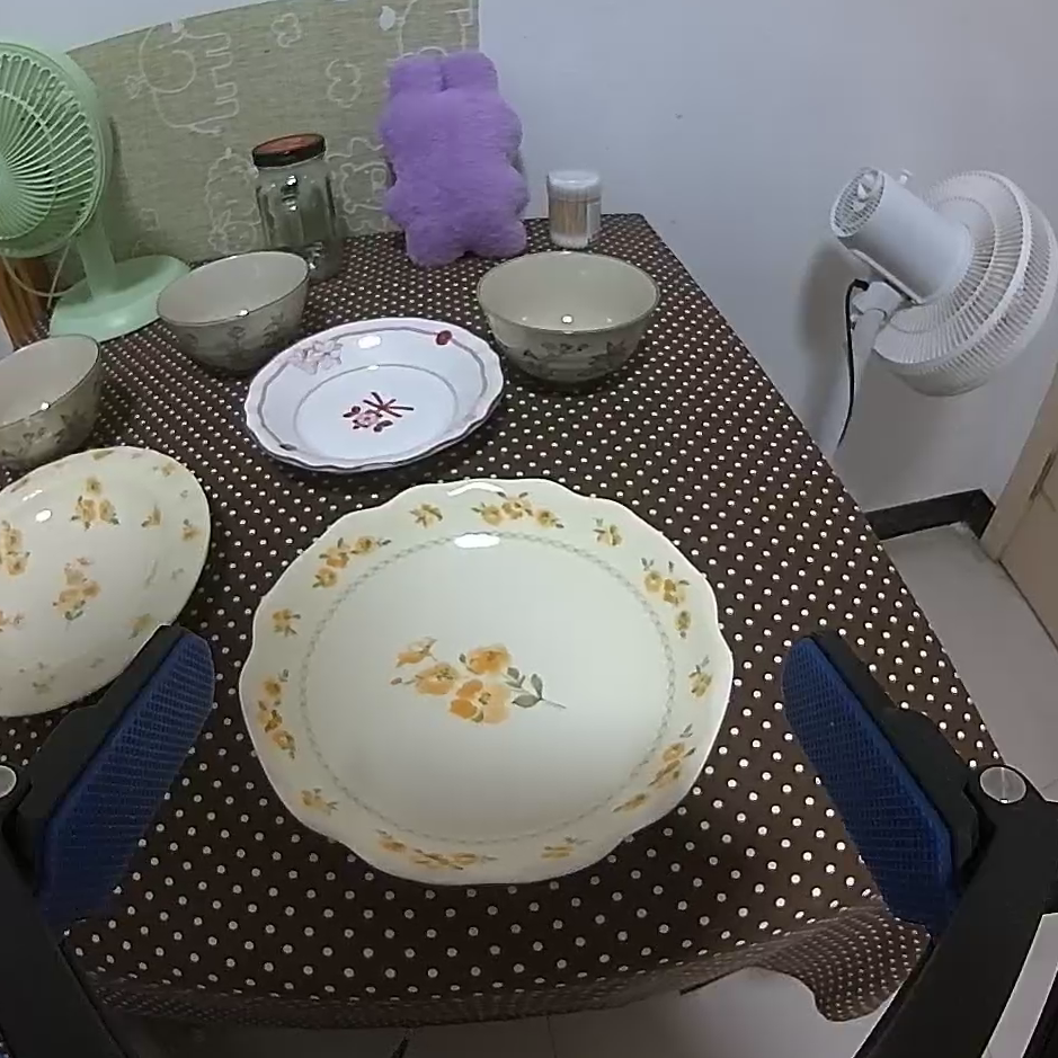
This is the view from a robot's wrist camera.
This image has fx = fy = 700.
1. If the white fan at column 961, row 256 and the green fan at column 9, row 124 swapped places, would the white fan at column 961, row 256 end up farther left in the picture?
Yes.
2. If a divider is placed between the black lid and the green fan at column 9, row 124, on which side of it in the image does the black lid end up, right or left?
Right.
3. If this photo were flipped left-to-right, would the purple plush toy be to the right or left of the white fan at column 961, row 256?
Right.
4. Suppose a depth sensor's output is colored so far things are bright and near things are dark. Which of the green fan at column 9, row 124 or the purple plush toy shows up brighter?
The purple plush toy.
